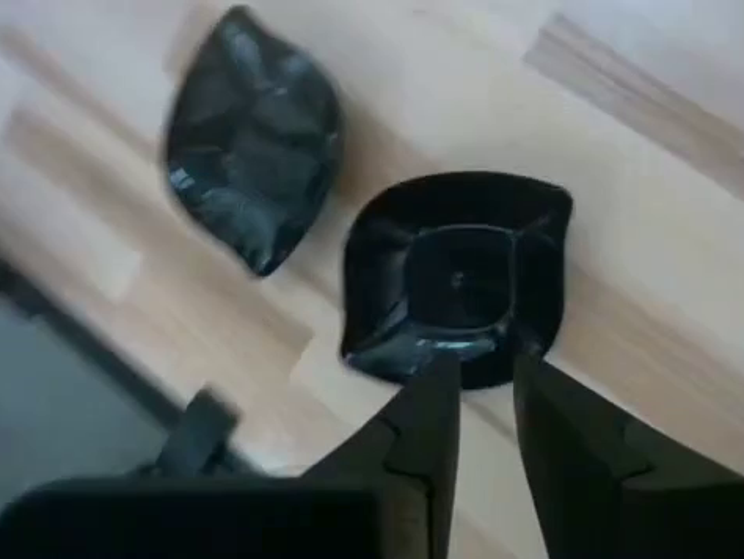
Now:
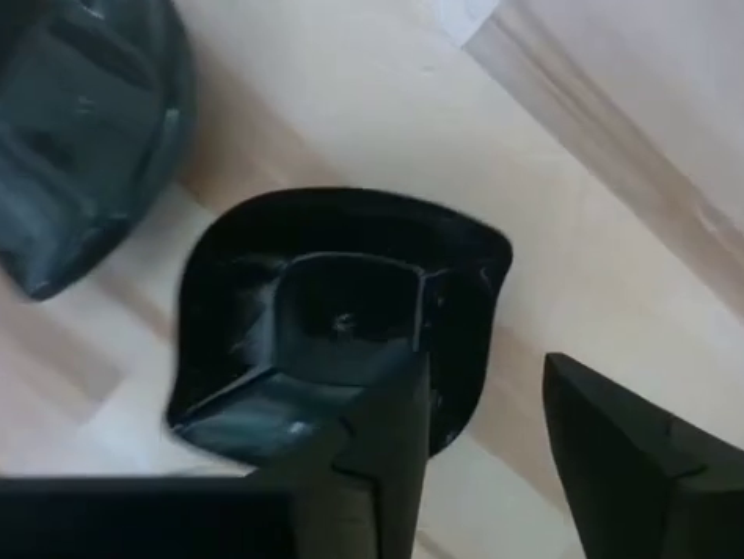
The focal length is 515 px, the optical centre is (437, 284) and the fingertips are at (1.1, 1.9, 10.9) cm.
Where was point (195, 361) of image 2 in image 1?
[356, 313]
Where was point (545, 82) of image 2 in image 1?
[594, 73]
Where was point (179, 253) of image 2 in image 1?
[339, 242]
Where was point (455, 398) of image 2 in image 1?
[541, 329]
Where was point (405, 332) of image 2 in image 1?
[503, 282]
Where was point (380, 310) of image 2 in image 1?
[484, 266]
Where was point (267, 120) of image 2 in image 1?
[391, 138]
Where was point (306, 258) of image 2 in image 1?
[425, 234]
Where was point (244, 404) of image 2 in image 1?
[391, 342]
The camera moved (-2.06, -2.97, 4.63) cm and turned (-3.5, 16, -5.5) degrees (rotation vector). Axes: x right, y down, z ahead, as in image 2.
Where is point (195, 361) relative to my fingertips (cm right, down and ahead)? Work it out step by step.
In image 1: (356, 313)
Lens distortion: small
With the camera's turn undone = (356, 313) rotated by (3.5, -16, 5.5) degrees = (197, 267)
Shift in y = 267 - 361 = -94 px
Pixels from centre = 267 - 284 = -17 px
Depth = (focal length * move down - pixels from centre * move ahead) / shift = (515 * (-2.97) - (-17) * 4.63) / (-94) = (-1529.55 - (-78.71)) / (-94) = -1450.84 / (-94) = 15.4 cm
Right of the camera = (x - centre x) * depth / focal length = (195 - 437) * 15.4 / 515 = -7.2 cm
Down from the camera = (y - centre y) * depth / focal length = (361 - 284) * 15.4 / 515 = 2.3 cm
From the fingertips = (right, down, depth) - fingertips = (-7.2, 2.3, 15.4) - (1.1, 1.9, 10.9) = (-8.3, 0.4, 4.5) cm
Is that point where the fingertips would close? no
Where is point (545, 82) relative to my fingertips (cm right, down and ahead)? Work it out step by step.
In image 1: (594, 73)
Lens distortion: small
With the camera's turn undone = (594, 73) rotated by (3.5, -16, 5.5) degrees = (468, 56)
Shift in x = 468 - 545 = -77 px
Pixels from centre = 468 - 437 = 31 px
Depth = (focal length * move right - pixels from centre * move ahead) / shift = (515 * (-2.06) - 31 * 4.63) / (-77) = (-1060.9 - 143.53) / (-77) = -1204.43 / (-77) = 15.6 cm
Right of the camera = (x - centre x) * depth / focal length = (545 - 437) * 15.6 / 515 = 3.3 cm
Down from the camera = (y - centre y) * depth / focal length = (82 - 284) * 15.6 / 515 = -6.1 cm
From the fingertips = (right, down, depth) - fingertips = (3.3, -6.1, 15.6) - (1.1, 1.9, 10.9) = (2.2, -8.0, 4.7) cm
Is that point where the fingertips would close? no
